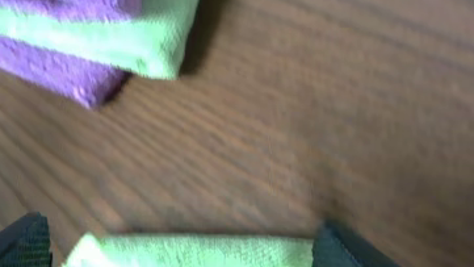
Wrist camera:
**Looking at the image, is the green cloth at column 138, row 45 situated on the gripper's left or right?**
Left, judging by the image.

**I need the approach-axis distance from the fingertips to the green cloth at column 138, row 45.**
Approximately 5.2 inches.

